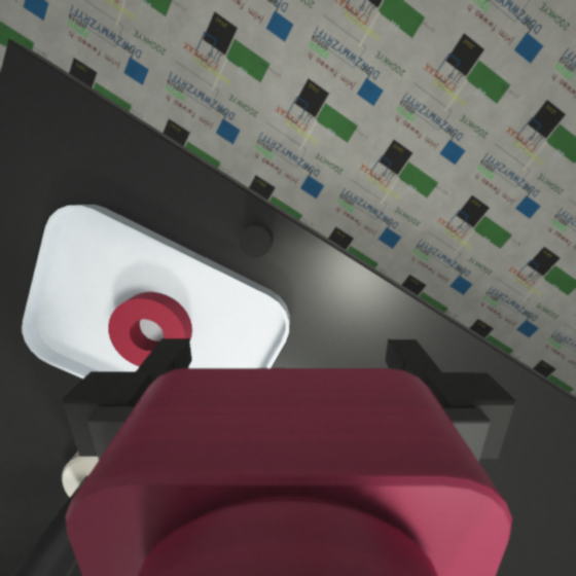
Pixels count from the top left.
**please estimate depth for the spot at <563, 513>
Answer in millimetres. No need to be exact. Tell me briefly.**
351 millimeters, roughly.

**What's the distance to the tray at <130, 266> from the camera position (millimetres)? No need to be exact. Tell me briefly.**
I'd say 276 millimeters.

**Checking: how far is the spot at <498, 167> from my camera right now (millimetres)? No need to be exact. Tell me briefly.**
Close to 1067 millimeters.

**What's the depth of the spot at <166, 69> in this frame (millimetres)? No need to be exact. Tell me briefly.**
Depth: 1016 millimeters.

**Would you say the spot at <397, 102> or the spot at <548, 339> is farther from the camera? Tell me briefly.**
The spot at <548, 339> is the more distant one.

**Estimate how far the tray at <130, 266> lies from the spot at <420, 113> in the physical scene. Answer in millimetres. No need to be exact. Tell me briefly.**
They're about 1114 millimeters apart.

